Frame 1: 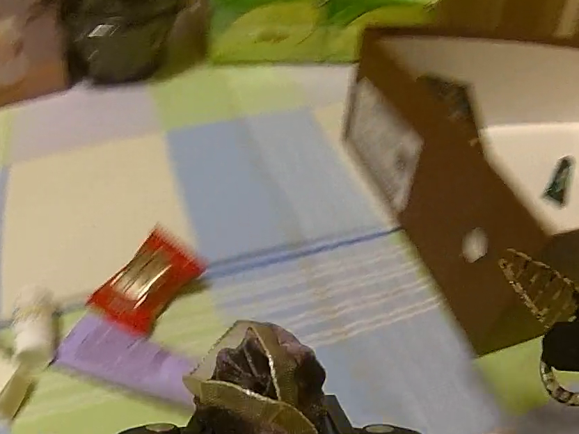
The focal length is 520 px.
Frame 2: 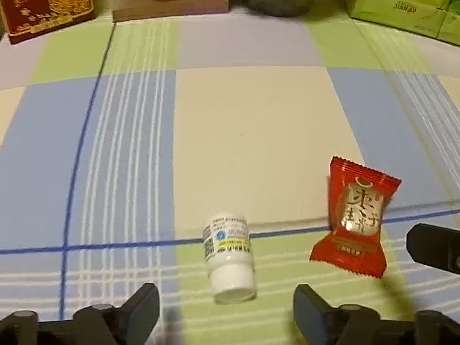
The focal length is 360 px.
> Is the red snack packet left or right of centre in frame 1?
left
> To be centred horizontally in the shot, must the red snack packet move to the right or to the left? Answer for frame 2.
left
